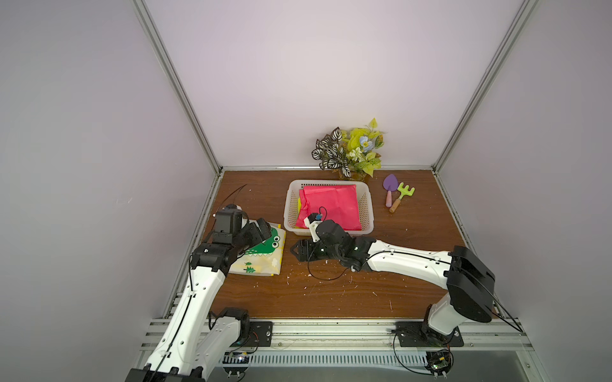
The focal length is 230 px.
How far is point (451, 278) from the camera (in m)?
0.43
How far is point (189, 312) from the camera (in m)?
0.43
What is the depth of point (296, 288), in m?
0.85
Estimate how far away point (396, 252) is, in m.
0.53
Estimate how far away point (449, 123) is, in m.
1.06
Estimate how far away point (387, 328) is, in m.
0.78
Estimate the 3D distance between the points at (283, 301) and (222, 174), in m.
0.74
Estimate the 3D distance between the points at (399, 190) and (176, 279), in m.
1.05
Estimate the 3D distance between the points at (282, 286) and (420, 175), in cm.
88.9
